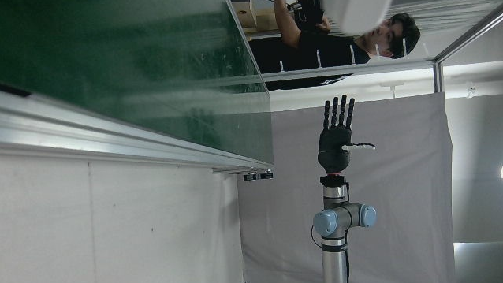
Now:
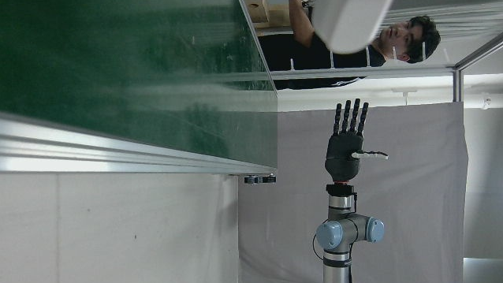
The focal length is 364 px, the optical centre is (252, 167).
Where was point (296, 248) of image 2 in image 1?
[295, 240]
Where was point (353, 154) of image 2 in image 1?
[343, 147]
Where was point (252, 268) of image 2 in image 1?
[255, 262]
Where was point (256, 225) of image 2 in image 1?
[257, 220]
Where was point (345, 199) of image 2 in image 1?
[338, 189]
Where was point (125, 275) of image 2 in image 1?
[146, 263]
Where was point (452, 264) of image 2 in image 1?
[444, 245]
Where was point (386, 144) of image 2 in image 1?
[374, 136]
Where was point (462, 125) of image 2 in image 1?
[444, 114]
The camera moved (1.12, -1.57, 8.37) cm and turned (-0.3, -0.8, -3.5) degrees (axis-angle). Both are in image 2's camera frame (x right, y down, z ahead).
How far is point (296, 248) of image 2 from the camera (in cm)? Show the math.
In image 1: (295, 240)
Lens distortion: small
Without the rotation = (295, 240) rotated by (0.3, 0.8, 3.5) degrees = (296, 241)
Parallax in y = 241 - 248 = -7 px, too small to triangulate
Depth: about 163.4 cm
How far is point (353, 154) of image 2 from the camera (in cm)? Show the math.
In image 1: (343, 147)
Lens distortion: small
Without the rotation = (343, 147) rotated by (0.3, 0.8, 3.5) degrees = (350, 151)
Parallax in x = 350 - 353 = -3 px, too small to triangulate
Depth: about 115.7 cm
